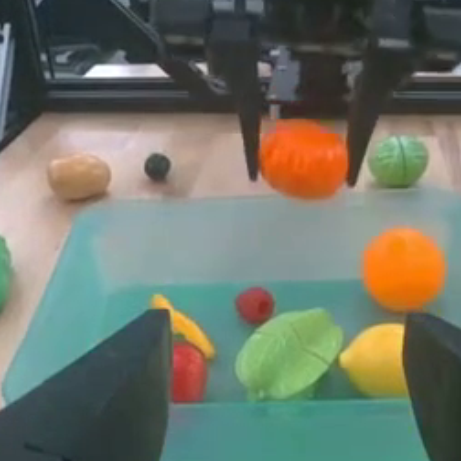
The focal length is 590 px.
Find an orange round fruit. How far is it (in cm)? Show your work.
Position in the image: (405, 268)
Opposite edges: (404, 227), (404, 311)
Size in pixels = 311 − 227 = 84 px
Real size ≈ 5.4 cm
Depth = focal length × real size ÷ size in pixels = 590 × 5.4 ÷ 84 = 37.9 cm
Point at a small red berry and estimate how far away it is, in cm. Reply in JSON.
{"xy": [255, 300], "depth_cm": 38.8}
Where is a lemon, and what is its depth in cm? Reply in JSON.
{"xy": [368, 359], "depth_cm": 31.9}
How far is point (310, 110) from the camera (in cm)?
68.8
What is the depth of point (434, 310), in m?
0.386
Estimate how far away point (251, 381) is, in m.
0.314
